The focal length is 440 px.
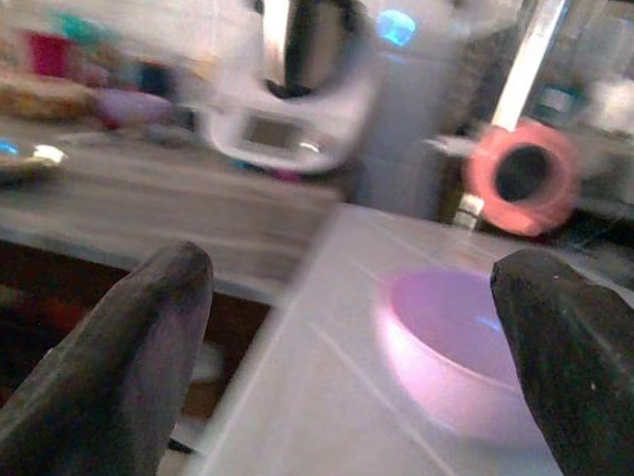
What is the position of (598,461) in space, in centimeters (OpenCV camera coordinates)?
(4.2, 3.3, 6.5)

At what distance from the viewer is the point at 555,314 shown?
0.245ft

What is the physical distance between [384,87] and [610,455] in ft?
2.94

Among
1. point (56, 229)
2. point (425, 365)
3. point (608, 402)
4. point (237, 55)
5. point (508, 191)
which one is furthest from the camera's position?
point (237, 55)

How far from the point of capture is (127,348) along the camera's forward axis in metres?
0.06

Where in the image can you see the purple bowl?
(457, 332)

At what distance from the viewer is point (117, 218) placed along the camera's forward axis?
472mm

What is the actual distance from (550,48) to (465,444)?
2.027 feet

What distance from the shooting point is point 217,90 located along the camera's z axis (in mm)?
765

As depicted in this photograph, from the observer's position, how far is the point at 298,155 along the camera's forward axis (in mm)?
714

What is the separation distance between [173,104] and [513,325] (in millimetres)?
931

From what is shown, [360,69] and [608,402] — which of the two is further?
[360,69]

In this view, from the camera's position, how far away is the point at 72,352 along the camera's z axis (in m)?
0.06

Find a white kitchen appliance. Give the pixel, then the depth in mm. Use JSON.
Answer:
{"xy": [296, 94], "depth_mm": 752}

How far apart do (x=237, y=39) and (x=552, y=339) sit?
822 mm

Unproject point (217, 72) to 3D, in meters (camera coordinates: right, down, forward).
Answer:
(-0.174, -0.291, 0.773)

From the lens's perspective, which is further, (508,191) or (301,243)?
(508,191)

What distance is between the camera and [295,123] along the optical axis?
2.403 feet

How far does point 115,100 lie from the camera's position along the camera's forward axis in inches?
33.20
